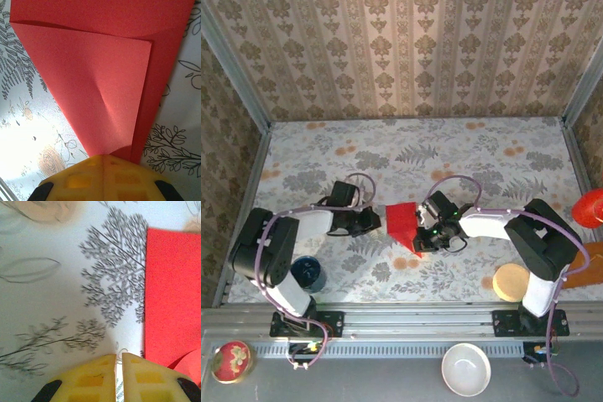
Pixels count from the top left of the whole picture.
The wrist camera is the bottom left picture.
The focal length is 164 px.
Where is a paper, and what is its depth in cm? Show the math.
Position in the image: (182, 293)
Endpoints: (172, 364), (189, 233)
Size in pixels = sqrt((189 - 172)**2 + (364 - 233)**2) = 132 px
True size ~ 10.2 cm
Depth = focal length * true size / size in pixels = 164 * 10.2 / 132 = 12.7 cm
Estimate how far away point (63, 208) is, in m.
0.063
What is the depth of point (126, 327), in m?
0.096
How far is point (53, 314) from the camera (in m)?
0.069
